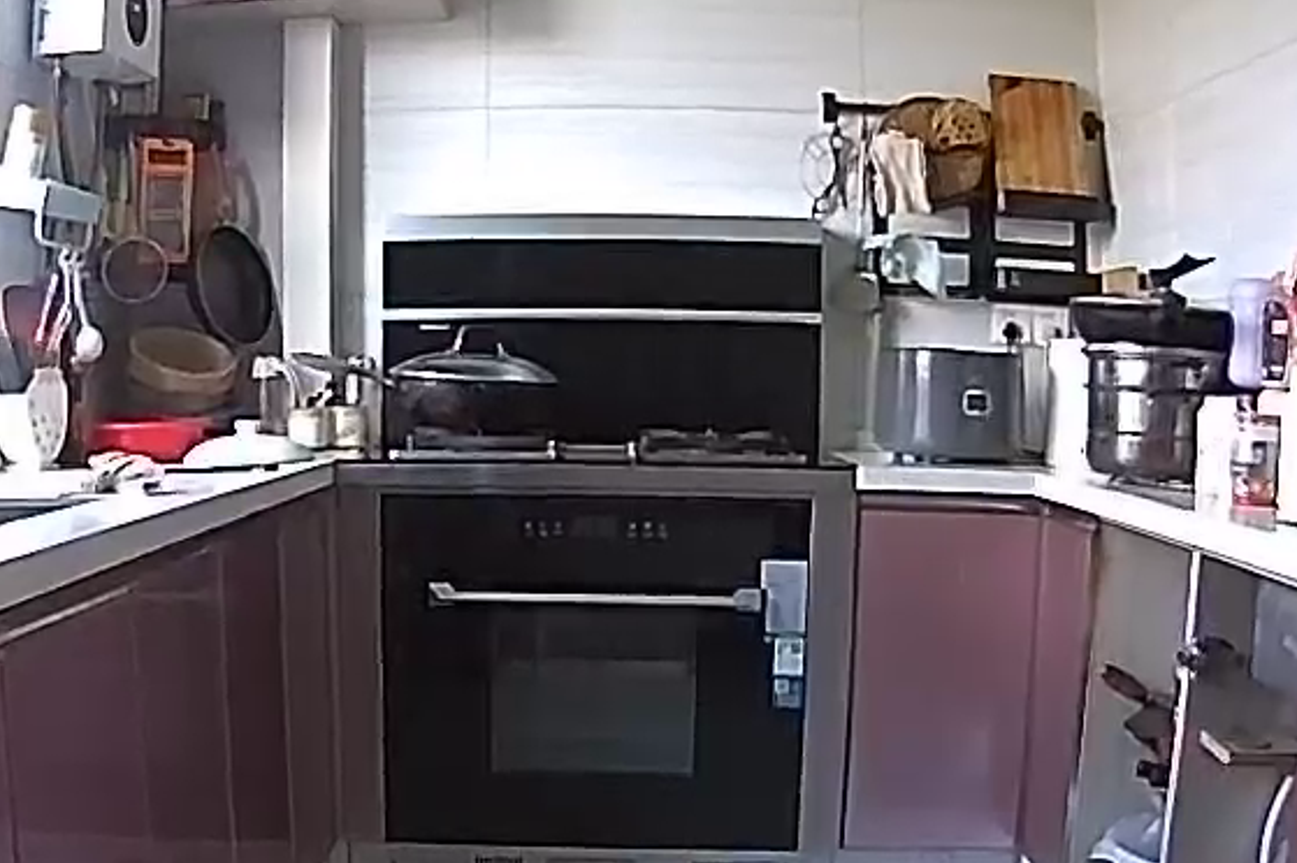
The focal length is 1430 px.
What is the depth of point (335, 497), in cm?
247.7
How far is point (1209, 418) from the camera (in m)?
1.97
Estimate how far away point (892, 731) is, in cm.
250.8
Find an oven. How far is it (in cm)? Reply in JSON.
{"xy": [606, 655], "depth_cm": 251.6}
